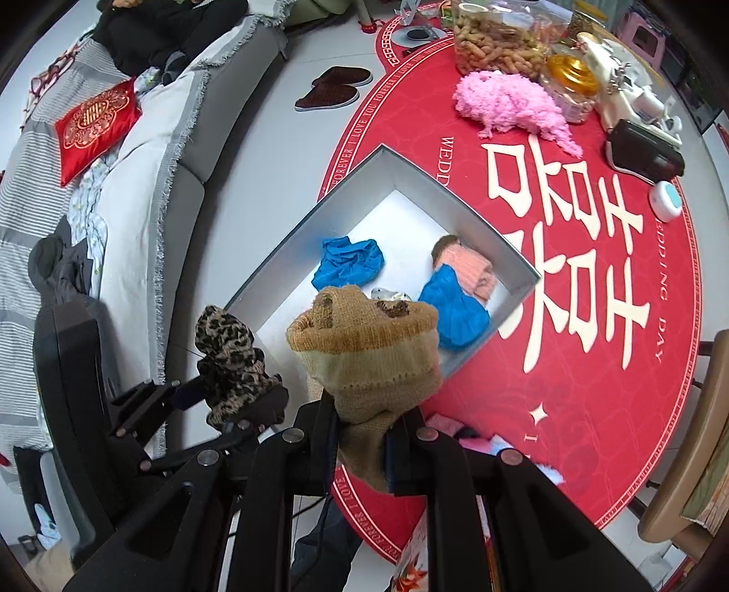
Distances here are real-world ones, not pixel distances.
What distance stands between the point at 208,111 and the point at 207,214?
44.5 cm

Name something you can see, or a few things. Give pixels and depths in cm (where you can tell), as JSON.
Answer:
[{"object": "tan knitted sock", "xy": [369, 350], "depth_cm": 8.1}, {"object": "black case", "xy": [644, 154]}, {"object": "sofa", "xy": [136, 191], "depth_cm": 56.9}, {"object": "round red table", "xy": [592, 355], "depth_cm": 26.1}]

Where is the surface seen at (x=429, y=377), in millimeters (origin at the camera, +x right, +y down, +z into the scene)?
(23, 21, 85)

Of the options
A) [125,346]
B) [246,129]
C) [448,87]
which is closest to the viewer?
[448,87]

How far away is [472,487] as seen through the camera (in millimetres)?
54

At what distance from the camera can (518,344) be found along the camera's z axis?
0.958 ft

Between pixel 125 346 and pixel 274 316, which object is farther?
pixel 125 346

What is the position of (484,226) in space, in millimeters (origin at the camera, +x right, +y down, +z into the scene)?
(114, -76, 228)

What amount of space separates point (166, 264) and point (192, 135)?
1.392ft

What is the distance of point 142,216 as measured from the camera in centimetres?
59.0

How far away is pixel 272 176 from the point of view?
928 millimetres

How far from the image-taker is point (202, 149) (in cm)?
72.7

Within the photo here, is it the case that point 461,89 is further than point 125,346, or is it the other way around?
point 125,346

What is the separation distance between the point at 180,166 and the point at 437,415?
3.029 ft

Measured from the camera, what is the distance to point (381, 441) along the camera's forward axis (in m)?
0.087

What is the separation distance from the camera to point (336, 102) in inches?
34.33

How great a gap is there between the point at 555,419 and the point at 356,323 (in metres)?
0.336

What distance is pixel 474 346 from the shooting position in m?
0.220
